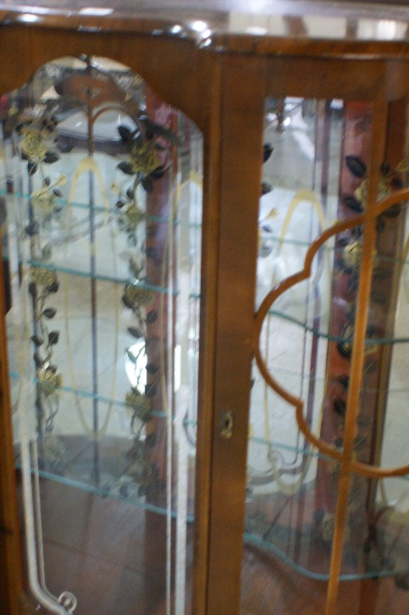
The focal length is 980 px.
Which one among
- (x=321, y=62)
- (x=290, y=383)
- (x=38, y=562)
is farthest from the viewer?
(x=38, y=562)

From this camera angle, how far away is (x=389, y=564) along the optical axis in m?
1.19

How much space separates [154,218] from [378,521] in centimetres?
45

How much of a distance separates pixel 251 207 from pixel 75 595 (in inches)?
25.9

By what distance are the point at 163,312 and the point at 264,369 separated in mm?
172

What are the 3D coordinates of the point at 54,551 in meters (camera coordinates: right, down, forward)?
(-0.21, 0.35, 1.38)

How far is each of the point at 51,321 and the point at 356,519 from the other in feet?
1.49

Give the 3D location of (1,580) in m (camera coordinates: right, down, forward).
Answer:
(-0.30, 0.40, 1.40)

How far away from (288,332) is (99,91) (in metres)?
0.34

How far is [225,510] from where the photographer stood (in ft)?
3.71

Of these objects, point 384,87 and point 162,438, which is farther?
point 162,438

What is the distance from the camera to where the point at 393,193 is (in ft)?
3.27

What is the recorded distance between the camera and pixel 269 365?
3.55 feet

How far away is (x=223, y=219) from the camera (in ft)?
3.34

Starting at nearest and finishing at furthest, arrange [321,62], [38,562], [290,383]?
[321,62] < [290,383] < [38,562]

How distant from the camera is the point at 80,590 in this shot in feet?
4.46

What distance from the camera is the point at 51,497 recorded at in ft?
4.47

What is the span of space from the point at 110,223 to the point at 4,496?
0.43 m

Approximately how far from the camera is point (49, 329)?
1.27 meters

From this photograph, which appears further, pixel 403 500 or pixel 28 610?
pixel 28 610

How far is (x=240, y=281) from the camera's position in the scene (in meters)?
1.03

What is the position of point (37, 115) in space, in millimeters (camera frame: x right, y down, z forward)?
(-197, -226, 1162)

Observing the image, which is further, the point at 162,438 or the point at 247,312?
the point at 162,438
